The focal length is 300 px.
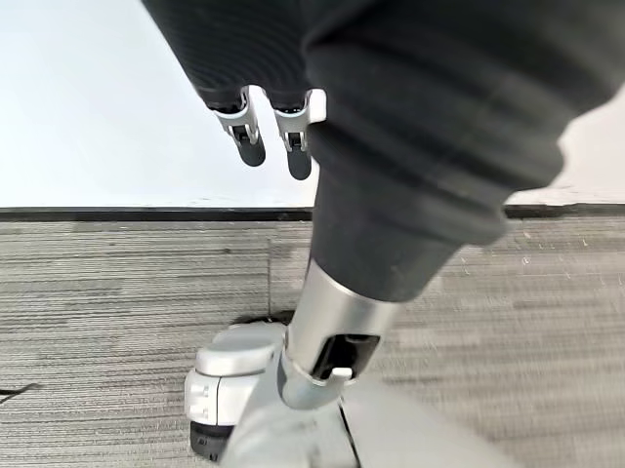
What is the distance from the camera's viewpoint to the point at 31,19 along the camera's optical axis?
225 millimetres

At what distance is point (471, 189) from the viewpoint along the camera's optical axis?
59mm

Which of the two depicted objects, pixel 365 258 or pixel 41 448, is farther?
pixel 41 448

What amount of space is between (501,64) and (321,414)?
0.188 meters

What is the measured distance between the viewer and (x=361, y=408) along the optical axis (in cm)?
19.5

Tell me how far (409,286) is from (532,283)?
72.0 cm

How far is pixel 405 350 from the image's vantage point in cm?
60.1

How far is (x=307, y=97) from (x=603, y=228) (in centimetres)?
87.3

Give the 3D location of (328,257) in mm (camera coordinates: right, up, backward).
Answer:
(3, -2, -78)

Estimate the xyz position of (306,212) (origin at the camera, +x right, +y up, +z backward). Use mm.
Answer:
(-25, 80, -641)

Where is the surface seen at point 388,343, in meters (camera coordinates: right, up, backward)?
(0.138, -0.184, -0.599)

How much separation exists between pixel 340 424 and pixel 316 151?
17.2 centimetres

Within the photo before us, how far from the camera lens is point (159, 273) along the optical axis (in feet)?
1.943

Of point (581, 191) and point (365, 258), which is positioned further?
point (581, 191)

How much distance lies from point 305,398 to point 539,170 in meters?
0.098

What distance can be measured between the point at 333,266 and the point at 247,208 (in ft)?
1.894

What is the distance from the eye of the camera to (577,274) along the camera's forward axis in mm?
664

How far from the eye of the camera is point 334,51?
0.174 ft

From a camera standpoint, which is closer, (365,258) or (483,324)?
(365,258)

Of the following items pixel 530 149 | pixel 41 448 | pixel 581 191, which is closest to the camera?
pixel 530 149

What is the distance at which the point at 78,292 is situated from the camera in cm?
57.4

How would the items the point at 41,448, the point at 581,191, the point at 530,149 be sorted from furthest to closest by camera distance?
the point at 581,191, the point at 41,448, the point at 530,149

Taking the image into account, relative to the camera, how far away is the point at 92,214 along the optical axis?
604mm
